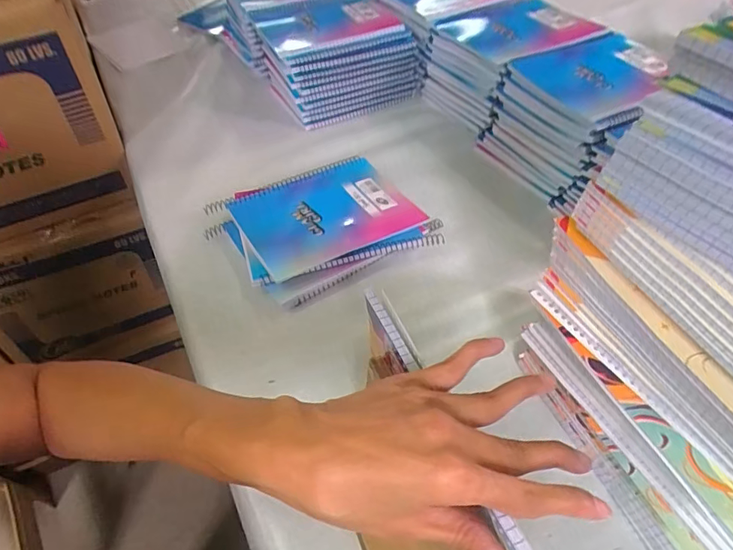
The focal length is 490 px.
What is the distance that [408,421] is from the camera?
23.5cm

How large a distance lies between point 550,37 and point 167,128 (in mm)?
613

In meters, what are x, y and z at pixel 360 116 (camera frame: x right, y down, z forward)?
(-0.011, -0.256, 0.788)

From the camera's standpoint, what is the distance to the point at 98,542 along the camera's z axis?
1134mm

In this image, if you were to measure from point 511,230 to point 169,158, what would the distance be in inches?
21.07

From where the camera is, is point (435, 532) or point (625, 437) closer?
point (435, 532)

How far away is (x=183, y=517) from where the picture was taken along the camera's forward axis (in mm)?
1160

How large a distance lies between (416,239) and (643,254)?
11.41 inches

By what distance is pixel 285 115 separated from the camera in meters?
0.751

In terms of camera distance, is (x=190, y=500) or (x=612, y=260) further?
(x=190, y=500)

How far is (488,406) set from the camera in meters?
0.273

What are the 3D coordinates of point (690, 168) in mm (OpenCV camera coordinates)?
(157, -52, 247)

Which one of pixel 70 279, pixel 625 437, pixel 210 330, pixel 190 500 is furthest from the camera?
pixel 190 500

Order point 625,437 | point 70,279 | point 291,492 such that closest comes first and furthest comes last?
point 291,492 → point 625,437 → point 70,279

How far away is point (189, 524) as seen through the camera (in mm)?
1159

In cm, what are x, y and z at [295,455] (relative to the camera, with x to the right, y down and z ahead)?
(-3.4, 8.6, 23.2)

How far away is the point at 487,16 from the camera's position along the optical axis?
0.764 metres

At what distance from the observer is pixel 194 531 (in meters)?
1.156

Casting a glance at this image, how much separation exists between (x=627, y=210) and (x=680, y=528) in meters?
0.215

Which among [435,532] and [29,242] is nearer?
[435,532]

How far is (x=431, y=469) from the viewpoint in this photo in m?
0.219

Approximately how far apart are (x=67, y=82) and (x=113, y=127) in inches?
3.44

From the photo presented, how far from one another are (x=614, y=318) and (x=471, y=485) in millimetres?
177
